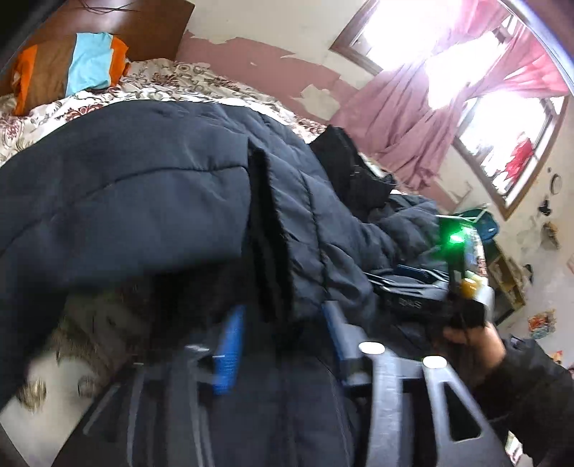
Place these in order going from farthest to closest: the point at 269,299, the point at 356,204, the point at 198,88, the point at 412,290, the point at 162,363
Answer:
the point at 198,88 > the point at 356,204 > the point at 412,290 > the point at 269,299 > the point at 162,363

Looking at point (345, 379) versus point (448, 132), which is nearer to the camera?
point (345, 379)

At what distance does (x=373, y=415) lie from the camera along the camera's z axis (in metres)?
0.042

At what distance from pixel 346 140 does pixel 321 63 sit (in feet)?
3.083

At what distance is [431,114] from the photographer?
33.24 inches

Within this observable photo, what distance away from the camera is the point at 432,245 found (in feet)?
1.089

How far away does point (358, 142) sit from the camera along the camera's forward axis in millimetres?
1043

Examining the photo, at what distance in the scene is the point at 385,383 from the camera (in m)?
0.053

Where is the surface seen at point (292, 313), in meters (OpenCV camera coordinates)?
(0.005, 0.034, 0.118)

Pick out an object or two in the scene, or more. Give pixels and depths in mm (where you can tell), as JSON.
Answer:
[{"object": "large navy padded jacket", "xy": [150, 200]}, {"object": "floral bedsheet", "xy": [187, 79], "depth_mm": 716}, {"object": "wooden headboard", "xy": [150, 25]}]

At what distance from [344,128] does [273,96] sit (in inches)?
16.93

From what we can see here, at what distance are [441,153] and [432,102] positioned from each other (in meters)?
0.313

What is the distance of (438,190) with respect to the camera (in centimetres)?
112.2

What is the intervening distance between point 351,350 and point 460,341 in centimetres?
17.0

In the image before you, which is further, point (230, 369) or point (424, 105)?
point (424, 105)

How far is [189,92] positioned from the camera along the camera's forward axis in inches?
25.71

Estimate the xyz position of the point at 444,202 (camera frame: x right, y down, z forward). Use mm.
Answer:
(1065, -319, 1151)

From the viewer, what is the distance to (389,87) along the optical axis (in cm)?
81.5
